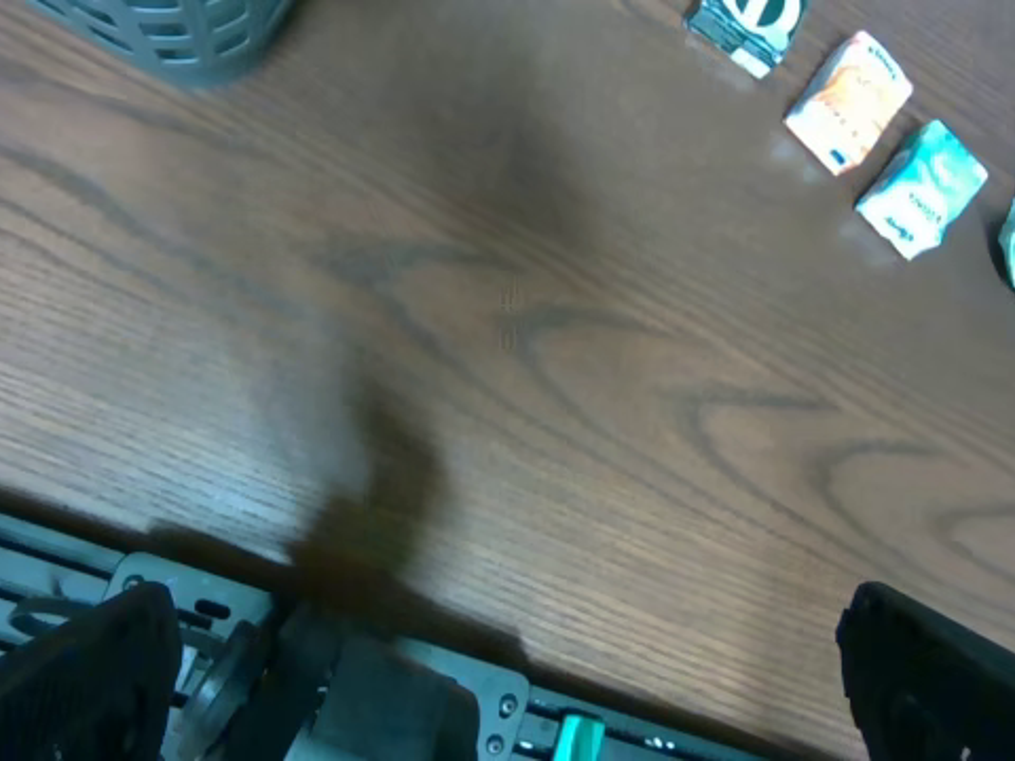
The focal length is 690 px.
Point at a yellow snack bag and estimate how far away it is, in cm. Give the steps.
Pixel: (853, 98)
Endpoints: (814, 150), (888, 55)
Apparent size = √((888 - 814)² + (150 - 55)²) = 120 px
Real size ≈ 7.5 cm
Depth = focal length · real size / apparent size = 690 · 7.5 / 120 = 43.1 cm
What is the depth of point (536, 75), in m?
0.399
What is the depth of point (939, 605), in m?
0.438
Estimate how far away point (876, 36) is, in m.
0.469
